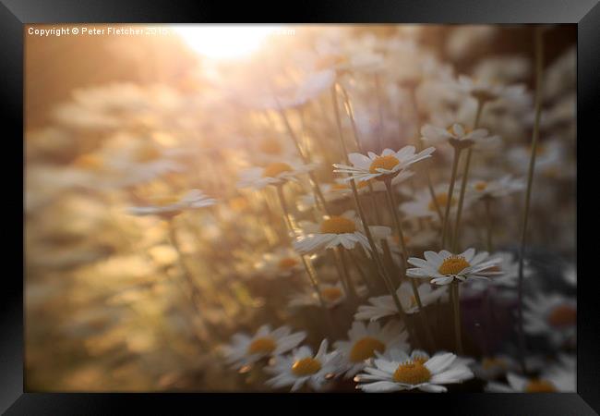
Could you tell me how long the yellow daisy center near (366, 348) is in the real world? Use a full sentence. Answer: The length of the yellow daisy center near (366, 348) is about 14 millimeters.
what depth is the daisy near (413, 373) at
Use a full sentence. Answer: The photo places the daisy near (413, 373) at a depth of 322 millimeters.
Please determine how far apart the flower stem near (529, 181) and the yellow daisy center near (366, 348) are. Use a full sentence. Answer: In the real scene, the flower stem near (529, 181) and the yellow daisy center near (366, 348) are separated by 98 millimeters, point to point.
